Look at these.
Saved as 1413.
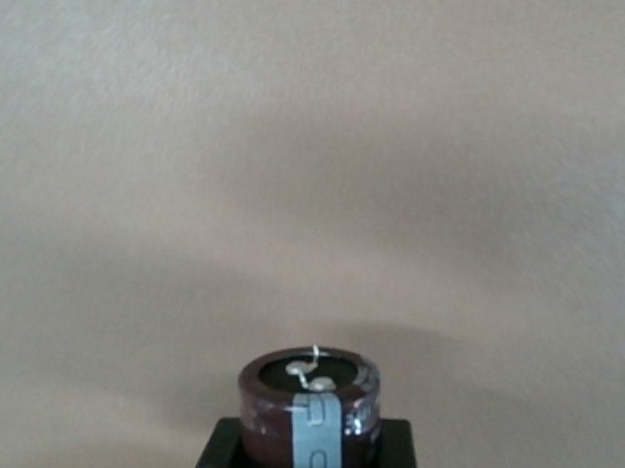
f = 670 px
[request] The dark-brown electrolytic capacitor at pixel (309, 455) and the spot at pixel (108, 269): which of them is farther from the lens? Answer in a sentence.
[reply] Of the dark-brown electrolytic capacitor at pixel (309, 455) and the spot at pixel (108, 269), the more distant from the viewpoint is the spot at pixel (108, 269).
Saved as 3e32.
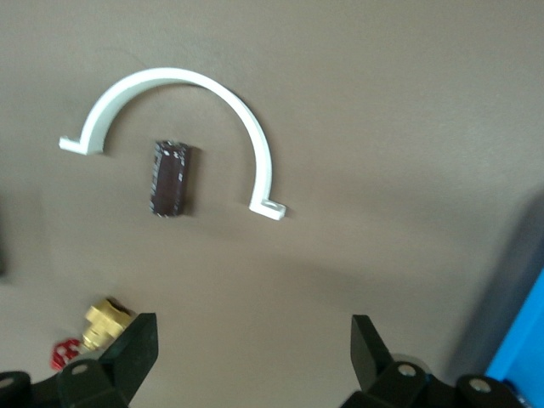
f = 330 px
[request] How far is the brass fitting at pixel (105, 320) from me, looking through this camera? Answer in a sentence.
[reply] As far as I can tell, the brass fitting at pixel (105, 320) is 31.6 centimetres from the camera.
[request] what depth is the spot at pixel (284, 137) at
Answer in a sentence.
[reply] As far as I can tell, the spot at pixel (284, 137) is 28.1 centimetres from the camera.
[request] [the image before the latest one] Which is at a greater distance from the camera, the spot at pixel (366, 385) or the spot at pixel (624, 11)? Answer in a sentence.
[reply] Looking at the spot at pixel (366, 385) and the spot at pixel (624, 11), the one further back is the spot at pixel (624, 11).
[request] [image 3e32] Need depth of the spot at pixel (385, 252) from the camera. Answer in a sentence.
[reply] Looking through the camera, the spot at pixel (385, 252) is about 29.6 centimetres away.
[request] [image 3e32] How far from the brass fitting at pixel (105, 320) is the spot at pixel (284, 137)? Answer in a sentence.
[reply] The segment joining the spot at pixel (284, 137) and the brass fitting at pixel (105, 320) has a length of 24.4 centimetres.
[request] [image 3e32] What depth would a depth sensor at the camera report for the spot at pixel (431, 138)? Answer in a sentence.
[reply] The estimated depth of the spot at pixel (431, 138) from the camera is 27.0 centimetres.
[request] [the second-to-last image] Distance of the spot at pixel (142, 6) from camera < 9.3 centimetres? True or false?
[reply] false
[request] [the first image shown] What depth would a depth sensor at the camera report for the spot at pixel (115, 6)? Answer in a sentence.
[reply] The camera sees the spot at pixel (115, 6) at a depth of 18.2 centimetres.
